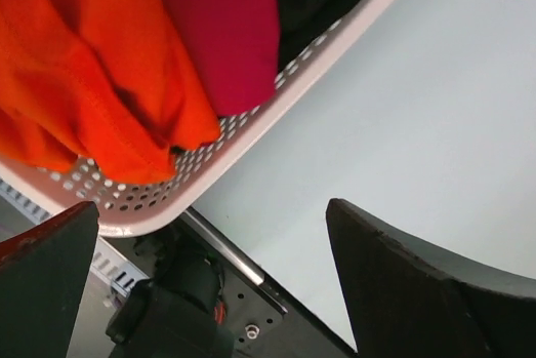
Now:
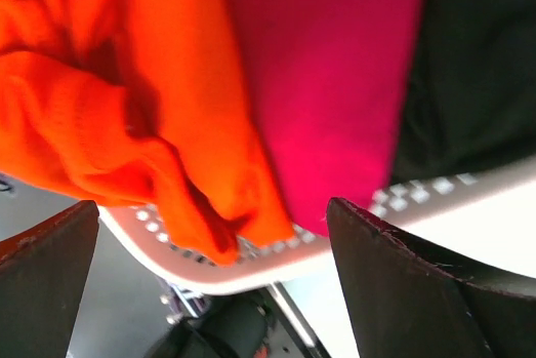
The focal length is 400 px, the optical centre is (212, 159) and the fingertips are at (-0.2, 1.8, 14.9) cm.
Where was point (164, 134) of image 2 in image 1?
[85, 32]
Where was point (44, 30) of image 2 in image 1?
out of view
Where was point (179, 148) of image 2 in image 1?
[100, 48]
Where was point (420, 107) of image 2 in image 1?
out of view
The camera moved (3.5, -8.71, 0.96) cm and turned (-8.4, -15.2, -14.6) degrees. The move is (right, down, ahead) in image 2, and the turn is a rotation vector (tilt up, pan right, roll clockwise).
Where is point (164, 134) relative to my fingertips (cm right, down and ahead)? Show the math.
Same point in image 1: (85, 32)
Lens distortion: small
Without the rotation = (85, 32) rotated by (8.4, 15.2, 14.6) degrees = (234, -45)
Disparity in y = -45 - 134 = -179 px
Pixels from centre = -45 - 159 = -204 px
Depth = (focal length * move down - pixels from centre * move ahead) / disparity = (400 * (-8.71) - (-204) * 0.96) / (-179) = (-3484 - (-195.84)) / (-179) = -3288.16 / (-179) = 18.4 cm
Right of the camera = (x - centre x) * depth / focal length = (164 - 212) * 18.4 / 400 = -2.2 cm
Down from the camera = (y - centre y) * depth / focal length = (134 - 159) * 18.4 / 400 = -1.1 cm
Offset = (right, down, depth) - fingertips = (-2.2, -1.1, 18.4) - (-0.2, 1.8, 14.9) = (-2.0, -2.9, 3.5) cm
Between the fingers? no
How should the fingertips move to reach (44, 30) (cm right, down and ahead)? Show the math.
Same point in image 1: out of view, so can't triangulate
Estimated depth ~ 17.6 cm
Right of the camera = (x - centre x) * depth / focal length = (44 - 212) * 17.6 / 400 = -7.4 cm
Down from the camera = (y - centre y) * depth / focal length = (30 - 159) * 17.6 / 400 = -5.7 cm
Offset = (right, down, depth) - fingertips = (-7.4, -5.7, 17.6) - (-0.2, 1.8, 14.9) = (-7.2, -7.5, 2.7) cm
Between the fingers? no
